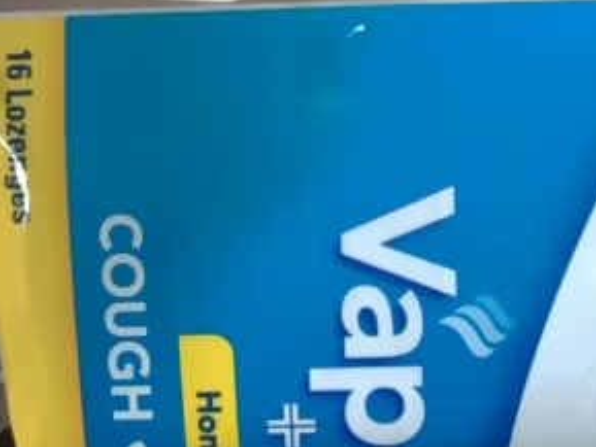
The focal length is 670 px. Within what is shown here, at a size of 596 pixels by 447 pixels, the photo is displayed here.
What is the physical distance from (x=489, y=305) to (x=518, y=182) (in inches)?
0.50

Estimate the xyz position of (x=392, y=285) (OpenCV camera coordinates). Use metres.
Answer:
(0.010, 0.006, 0.067)

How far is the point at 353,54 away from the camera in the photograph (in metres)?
0.06

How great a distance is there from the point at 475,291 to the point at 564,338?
0.41 inches

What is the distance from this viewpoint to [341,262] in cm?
6.7

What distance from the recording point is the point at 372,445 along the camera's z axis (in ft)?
0.23

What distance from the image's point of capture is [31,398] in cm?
7.3

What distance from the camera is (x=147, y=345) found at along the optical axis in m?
0.07

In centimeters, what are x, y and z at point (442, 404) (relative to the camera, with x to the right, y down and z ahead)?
(1.5, 1.9, 6.8)

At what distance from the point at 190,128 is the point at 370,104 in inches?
0.70

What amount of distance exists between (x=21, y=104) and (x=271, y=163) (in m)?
0.03

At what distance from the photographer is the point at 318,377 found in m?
0.07

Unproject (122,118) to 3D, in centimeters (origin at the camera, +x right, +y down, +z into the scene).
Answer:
(-1.7, -1.0, 6.7)

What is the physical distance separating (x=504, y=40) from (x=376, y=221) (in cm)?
2.2

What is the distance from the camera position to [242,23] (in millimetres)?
65

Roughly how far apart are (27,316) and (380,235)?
36 millimetres

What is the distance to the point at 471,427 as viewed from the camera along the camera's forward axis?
0.07 m

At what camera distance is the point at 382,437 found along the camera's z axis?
0.07 meters
